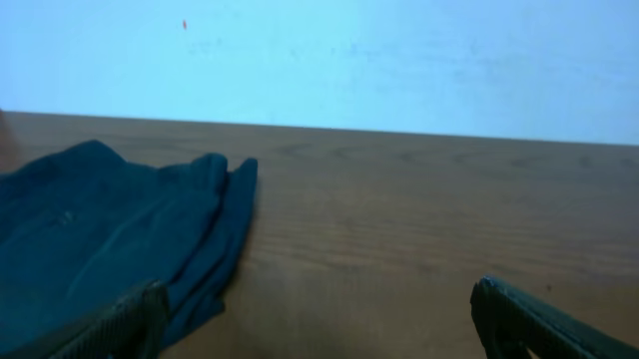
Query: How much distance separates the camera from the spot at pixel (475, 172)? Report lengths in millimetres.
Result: 510 mm.
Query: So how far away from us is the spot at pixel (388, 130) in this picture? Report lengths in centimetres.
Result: 61.3 cm.
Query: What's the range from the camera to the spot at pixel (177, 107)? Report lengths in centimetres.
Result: 58.4 cm.
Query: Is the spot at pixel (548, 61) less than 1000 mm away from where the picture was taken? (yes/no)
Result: Yes.
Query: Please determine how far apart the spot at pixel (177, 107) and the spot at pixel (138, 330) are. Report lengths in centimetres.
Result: 57.2 cm.
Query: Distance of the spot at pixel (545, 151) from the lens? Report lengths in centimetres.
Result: 59.6 cm.
